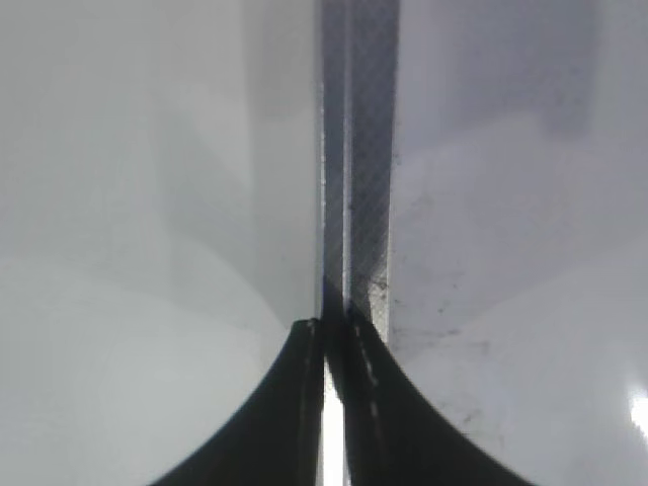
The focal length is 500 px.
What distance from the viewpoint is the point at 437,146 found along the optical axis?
115 millimetres

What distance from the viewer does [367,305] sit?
0.393 ft

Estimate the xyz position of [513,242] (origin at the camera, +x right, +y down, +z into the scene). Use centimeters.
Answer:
(4.6, 0.4, 12.3)

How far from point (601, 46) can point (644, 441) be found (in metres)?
0.110

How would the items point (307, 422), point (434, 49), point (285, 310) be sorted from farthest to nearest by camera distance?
point (285, 310) → point (434, 49) → point (307, 422)

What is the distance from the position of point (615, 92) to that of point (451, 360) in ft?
0.247

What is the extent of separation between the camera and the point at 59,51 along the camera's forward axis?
0.110 m

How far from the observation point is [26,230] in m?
0.120

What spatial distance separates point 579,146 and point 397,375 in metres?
0.070

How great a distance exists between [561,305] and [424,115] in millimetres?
61

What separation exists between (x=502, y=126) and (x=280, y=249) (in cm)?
6.0

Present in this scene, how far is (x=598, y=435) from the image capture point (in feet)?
0.462

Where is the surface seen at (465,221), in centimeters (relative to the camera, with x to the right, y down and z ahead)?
(3.4, -0.1, 12.0)

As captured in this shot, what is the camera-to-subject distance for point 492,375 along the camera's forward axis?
0.436 ft

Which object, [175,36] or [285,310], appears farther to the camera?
[285,310]

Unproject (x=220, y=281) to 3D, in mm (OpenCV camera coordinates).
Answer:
(-27, 14, 127)

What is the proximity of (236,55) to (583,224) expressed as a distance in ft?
0.301

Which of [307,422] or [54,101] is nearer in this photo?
[307,422]

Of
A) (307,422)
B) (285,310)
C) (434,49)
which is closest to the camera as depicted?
(307,422)

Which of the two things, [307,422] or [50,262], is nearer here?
[307,422]

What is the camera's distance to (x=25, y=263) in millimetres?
122

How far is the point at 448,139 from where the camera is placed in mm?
114

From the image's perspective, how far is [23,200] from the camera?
0.118 metres
